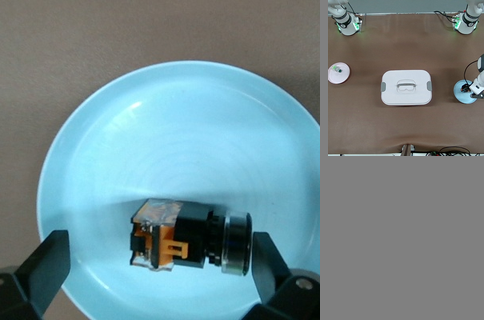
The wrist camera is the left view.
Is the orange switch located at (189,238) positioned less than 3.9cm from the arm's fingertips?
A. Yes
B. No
A. Yes
